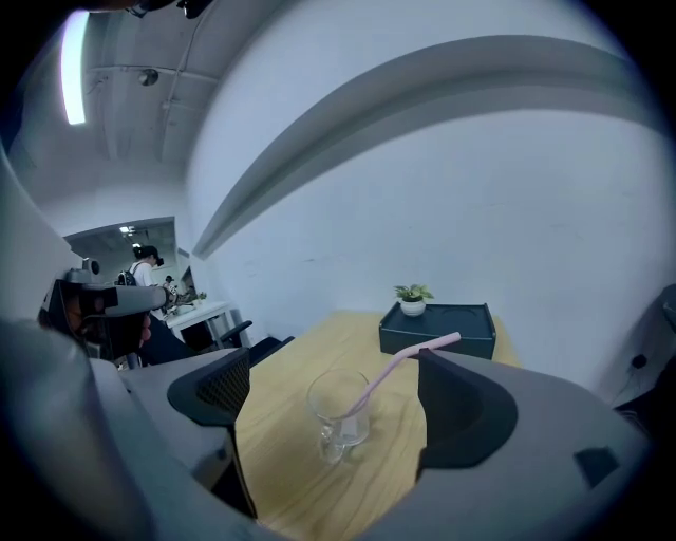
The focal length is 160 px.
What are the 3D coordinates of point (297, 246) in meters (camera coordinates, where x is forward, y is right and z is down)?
(0.772, -0.197, -0.114)

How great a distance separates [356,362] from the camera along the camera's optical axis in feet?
1.173

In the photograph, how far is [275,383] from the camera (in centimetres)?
32.3

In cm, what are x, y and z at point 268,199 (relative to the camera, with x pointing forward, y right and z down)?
(83.1, -39.1, -40.4)

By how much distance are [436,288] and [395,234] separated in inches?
8.81

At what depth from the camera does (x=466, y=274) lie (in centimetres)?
40.6

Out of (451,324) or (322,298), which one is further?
(322,298)

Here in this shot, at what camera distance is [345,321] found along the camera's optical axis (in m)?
0.579

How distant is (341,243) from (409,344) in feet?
1.417

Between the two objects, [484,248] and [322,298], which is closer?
[484,248]

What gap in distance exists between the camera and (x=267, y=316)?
3.629ft

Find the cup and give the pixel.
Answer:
[341, 411]

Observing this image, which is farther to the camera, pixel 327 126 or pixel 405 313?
pixel 327 126

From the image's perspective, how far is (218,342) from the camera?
171.7cm

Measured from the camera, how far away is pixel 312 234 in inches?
27.59

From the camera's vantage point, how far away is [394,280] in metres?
0.539

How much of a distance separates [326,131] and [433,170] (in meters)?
0.443

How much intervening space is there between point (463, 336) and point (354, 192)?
543mm
